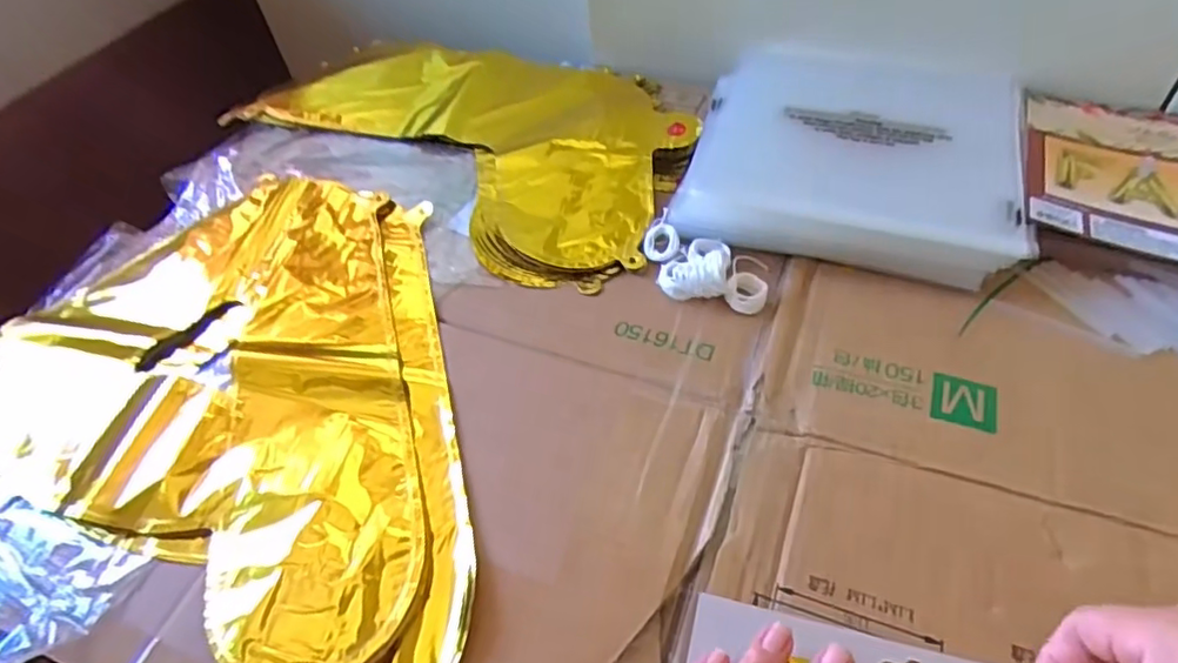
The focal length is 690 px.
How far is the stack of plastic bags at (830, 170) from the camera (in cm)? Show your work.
Edges: (671, 198), (1037, 251)
Actual size ≈ 27.6 cm
Size in the image = √((1037 − 671)² + (251 − 198)²) = 370 px
Distance = focal length × actual size / size in the image = 690 × 27.6 / 370 = 51.5 cm
